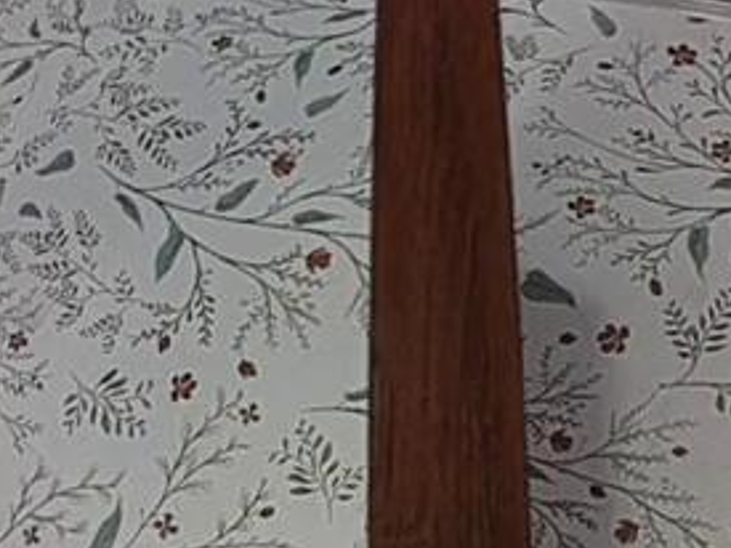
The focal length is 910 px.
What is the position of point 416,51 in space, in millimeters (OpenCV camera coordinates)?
(6, -25, 102)

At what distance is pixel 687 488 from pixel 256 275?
0.265 metres

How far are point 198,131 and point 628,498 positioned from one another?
1.170 ft

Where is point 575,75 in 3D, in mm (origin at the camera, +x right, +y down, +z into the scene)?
(127, -121, 533)

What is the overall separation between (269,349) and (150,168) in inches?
6.54

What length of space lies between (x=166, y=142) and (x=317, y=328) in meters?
0.186

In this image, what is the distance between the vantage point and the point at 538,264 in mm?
480

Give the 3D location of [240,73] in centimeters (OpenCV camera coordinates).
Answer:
(-8.6, -13.6, 60.4)

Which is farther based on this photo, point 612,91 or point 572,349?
point 612,91

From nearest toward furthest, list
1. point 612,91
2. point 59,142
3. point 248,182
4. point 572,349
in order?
point 572,349, point 612,91, point 248,182, point 59,142

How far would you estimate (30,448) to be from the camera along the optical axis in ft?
1.662

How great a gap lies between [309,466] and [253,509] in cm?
3.7

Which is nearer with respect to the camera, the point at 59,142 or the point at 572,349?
the point at 572,349

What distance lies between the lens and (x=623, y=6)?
0.550m

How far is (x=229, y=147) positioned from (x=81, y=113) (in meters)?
0.136

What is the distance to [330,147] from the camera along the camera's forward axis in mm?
554

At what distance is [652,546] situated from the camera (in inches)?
15.57

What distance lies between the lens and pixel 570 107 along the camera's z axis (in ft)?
1.715

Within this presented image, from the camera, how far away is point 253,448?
472 mm

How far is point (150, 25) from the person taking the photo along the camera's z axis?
0.654 metres

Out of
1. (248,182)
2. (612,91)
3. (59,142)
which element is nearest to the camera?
(612,91)

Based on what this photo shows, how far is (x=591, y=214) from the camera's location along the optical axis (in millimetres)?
486

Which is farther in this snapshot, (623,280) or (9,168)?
(9,168)
